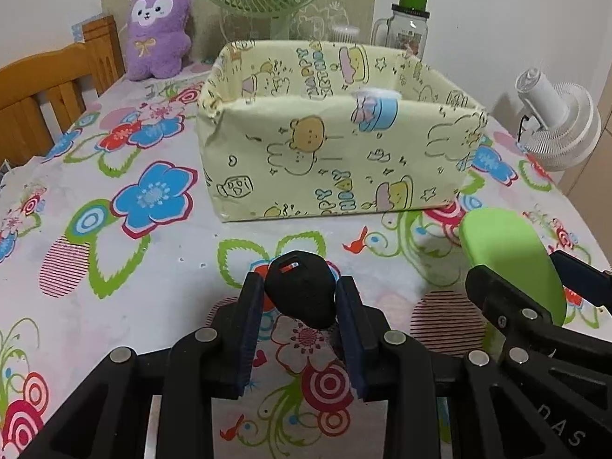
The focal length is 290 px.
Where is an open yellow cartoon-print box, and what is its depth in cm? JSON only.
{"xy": [332, 162], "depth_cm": 17.7}
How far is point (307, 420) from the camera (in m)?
0.121
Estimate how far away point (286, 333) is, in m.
0.158
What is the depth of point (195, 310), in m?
0.164
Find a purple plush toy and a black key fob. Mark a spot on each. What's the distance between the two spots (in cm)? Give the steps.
Purple plush toy: pixel (159, 23), depth ≈ 39.3 cm
Black key fob: pixel (301, 295), depth ≈ 12.0 cm
Gap across the image ≈ 44.7 cm
Depth gap = 39.3 - 12.0 = 27.3 cm
Total distance = sqrt(gap across the image^2 + depth gap^2) = sqrt(44.7^2 + 27.3^2) = 52.4 cm
